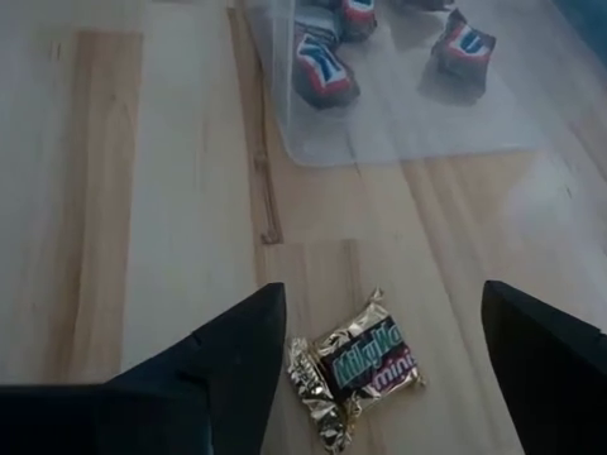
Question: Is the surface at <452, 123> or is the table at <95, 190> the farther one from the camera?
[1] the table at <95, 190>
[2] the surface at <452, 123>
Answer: 2

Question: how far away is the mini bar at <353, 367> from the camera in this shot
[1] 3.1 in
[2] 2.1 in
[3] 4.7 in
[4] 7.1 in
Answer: 3

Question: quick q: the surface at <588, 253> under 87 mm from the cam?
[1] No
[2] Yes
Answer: 1

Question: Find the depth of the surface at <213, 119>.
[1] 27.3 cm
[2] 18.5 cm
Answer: 2

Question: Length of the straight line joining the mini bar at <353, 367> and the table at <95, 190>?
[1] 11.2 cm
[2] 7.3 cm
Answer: 1

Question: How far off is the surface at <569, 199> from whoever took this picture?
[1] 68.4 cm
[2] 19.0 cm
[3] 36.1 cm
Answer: 2

